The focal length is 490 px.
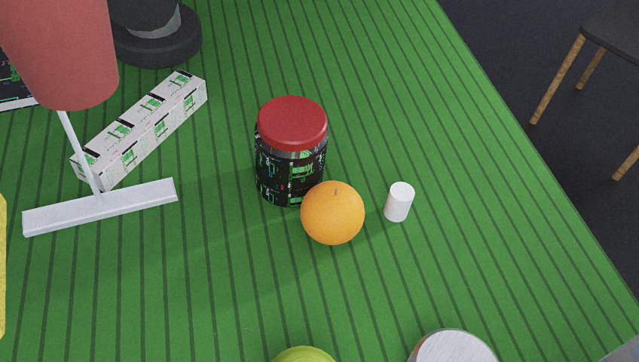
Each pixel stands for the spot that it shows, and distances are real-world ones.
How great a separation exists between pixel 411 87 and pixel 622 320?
0.40 m

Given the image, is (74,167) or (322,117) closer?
(322,117)

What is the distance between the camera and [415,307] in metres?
0.51

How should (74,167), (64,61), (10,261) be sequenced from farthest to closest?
1. (74,167)
2. (10,261)
3. (64,61)

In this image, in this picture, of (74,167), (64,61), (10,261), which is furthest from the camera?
(74,167)

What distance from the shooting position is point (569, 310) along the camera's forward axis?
523mm

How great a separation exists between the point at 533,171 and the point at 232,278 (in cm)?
41.1

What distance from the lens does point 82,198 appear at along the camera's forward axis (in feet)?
1.79

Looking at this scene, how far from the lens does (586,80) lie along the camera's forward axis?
2199 mm

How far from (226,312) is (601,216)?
1.70 metres

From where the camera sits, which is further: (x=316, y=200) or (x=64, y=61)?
(x=316, y=200)

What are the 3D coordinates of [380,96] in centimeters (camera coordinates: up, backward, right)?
(12.2, -71.4, 8.9)

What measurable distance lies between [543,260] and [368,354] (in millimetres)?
237

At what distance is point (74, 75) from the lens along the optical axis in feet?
0.89

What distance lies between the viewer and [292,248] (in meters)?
0.54

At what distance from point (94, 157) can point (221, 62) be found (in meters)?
0.26

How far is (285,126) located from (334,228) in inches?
4.58

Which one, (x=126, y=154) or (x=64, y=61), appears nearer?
(x=64, y=61)

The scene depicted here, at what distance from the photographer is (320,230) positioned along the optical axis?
50.9cm

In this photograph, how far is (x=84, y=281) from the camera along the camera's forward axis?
0.50m

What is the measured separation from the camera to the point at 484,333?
49.9 centimetres

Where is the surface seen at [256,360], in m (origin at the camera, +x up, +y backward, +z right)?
(-0.168, -0.463, -0.059)

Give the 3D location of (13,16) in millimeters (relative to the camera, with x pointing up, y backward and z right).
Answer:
(78, -234, -145)
